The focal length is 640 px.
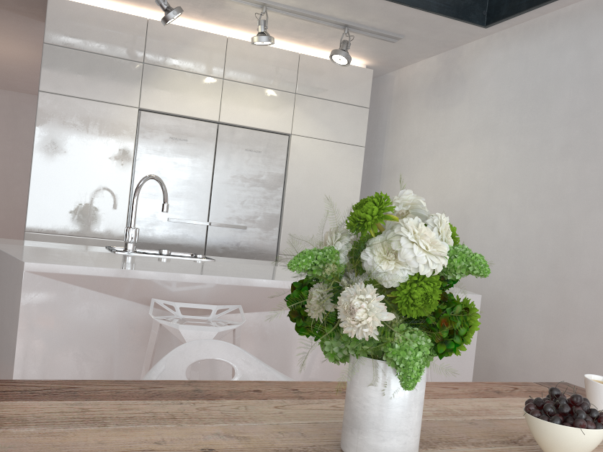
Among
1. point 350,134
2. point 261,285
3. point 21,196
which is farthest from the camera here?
point 21,196

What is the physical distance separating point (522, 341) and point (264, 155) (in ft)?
7.47

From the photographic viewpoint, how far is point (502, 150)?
395 centimetres

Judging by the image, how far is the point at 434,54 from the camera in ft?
15.5

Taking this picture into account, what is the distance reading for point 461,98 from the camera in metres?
4.40

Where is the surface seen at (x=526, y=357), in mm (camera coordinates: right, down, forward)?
(1269, 742, 3564)

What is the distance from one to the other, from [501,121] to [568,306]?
1271 mm

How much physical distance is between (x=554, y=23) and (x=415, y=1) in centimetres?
81

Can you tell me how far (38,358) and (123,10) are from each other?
2874mm

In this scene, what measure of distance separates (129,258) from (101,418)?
1867 millimetres

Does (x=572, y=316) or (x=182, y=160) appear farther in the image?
(x=182, y=160)

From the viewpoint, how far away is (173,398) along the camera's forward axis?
1.27 metres

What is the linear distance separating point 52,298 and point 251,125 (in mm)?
2552

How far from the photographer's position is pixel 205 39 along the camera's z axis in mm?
4588

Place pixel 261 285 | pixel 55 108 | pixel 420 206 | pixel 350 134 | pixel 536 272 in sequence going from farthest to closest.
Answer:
1. pixel 350 134
2. pixel 55 108
3. pixel 536 272
4. pixel 261 285
5. pixel 420 206

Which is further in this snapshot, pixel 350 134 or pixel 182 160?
pixel 350 134

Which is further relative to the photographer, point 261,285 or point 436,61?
point 436,61

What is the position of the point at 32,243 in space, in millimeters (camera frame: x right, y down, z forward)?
(-1285, 85, 3082)

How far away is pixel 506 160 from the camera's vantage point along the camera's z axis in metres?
3.90

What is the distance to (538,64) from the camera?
12.3 ft

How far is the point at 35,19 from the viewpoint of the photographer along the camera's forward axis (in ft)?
16.4

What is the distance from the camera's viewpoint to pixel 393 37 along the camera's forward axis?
4397mm

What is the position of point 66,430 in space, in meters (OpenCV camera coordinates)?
(-0.38, 0.33, 1.02)
